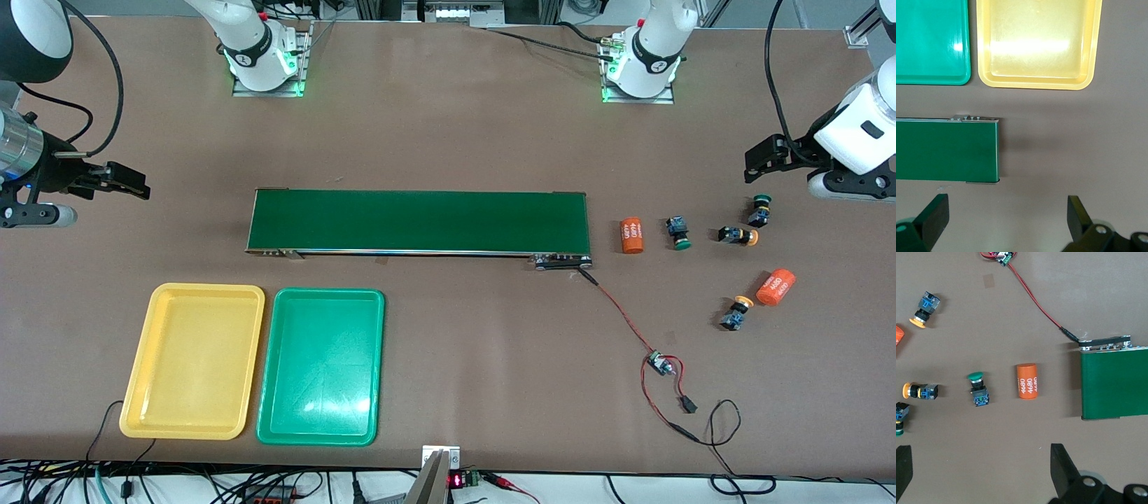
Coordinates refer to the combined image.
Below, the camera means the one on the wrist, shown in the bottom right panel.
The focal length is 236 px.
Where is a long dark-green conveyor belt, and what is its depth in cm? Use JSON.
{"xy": [1136, 381], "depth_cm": 50.5}
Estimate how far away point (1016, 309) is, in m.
0.55
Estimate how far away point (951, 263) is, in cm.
54.0
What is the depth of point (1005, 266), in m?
0.54
